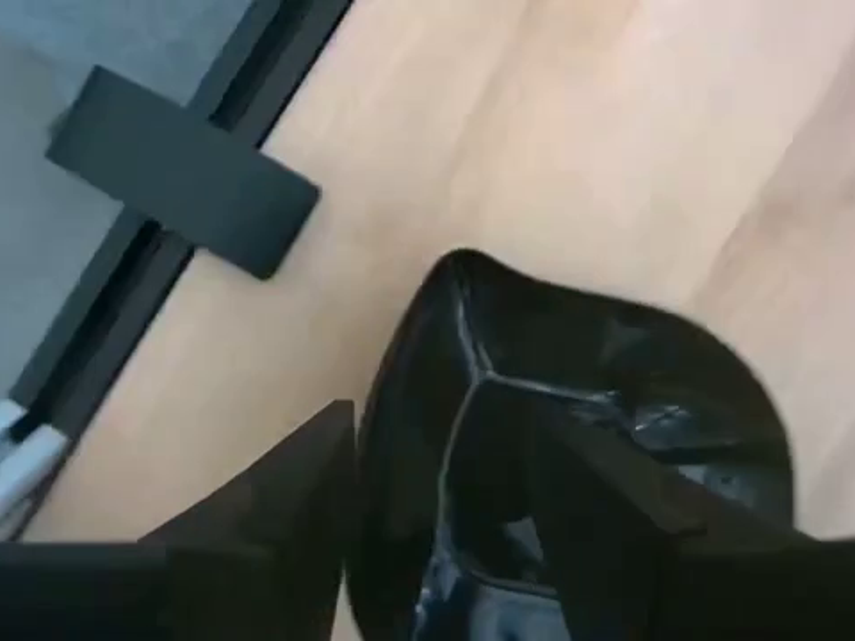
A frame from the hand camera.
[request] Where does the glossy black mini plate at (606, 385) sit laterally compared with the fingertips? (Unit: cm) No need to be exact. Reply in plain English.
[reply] The TCP must translate sideways to align with the glossy black mini plate at (606, 385), by 3 cm right.
